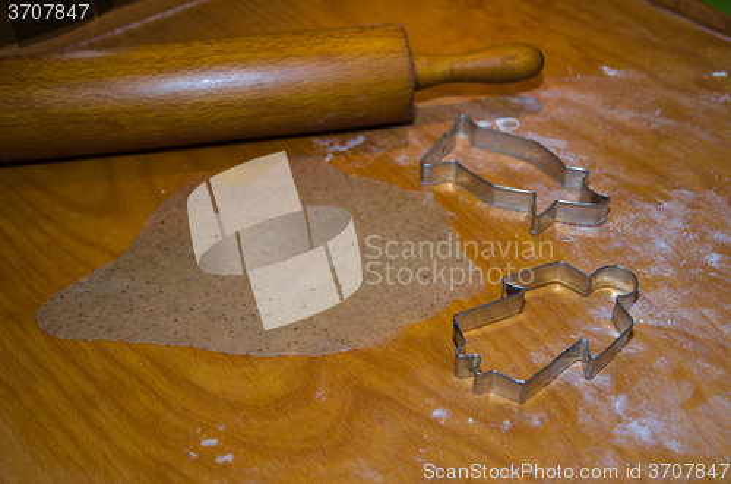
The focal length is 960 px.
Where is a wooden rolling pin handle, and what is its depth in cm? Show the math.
Location: (478, 66)
Edges: (414, 72), (543, 59)
Apparent size = sqrt((543 - 414)**2 + (72 - 59)**2) = 130 px
Real size ~ 6.8 cm
Depth = focal length * real size / apparent size = 960 * 6.8 / 130 = 50.2 cm
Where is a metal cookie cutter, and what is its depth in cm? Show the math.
Location: (508, 195)
Edges: (432, 146), (607, 211)
Apparent size = sqrt((607 - 432)**2 + (211 - 146)**2) = 187 px
Real size ~ 9.4 cm
Depth = focal length * real size / apparent size = 960 * 9.4 / 187 = 48.3 cm
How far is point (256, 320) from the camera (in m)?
0.43
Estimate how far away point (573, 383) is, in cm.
40.8
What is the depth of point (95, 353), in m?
0.42
